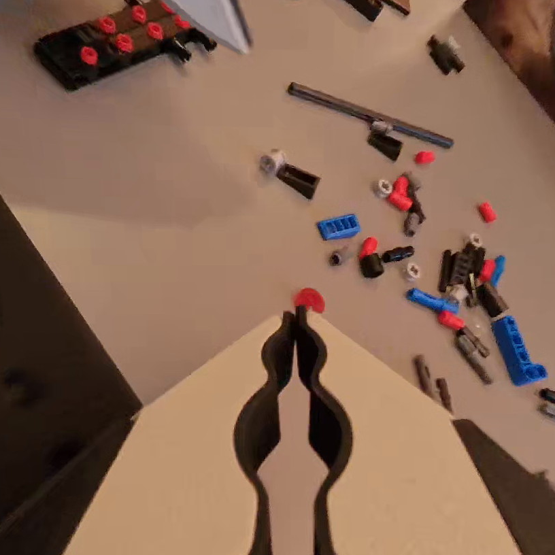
Tell me if the spot at pixel x=81, y=23 is beyond 43 centimeters from the camera. Return JSON.
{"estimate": false}
Please estimate how far the spot at pixel x=4, y=355 lies from the spot at pixel x=361, y=20. (in cm) Return JSON.
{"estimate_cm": 26}
Check whether the distance from the camera to the spot at pixel x=107, y=155 is below 8 centimeters. Return JSON.
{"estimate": false}
Compute the depth of the spot at pixel x=361, y=20 in camera coordinates. (in cm) Return JSON.
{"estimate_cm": 32}
Estimate the camera's range to the spot at pixel x=79, y=434. (in cm) Return JSON.
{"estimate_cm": 13}
Depth estimate for the spot at pixel x=4, y=355, please. (in cm) Return JSON.
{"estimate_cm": 13}
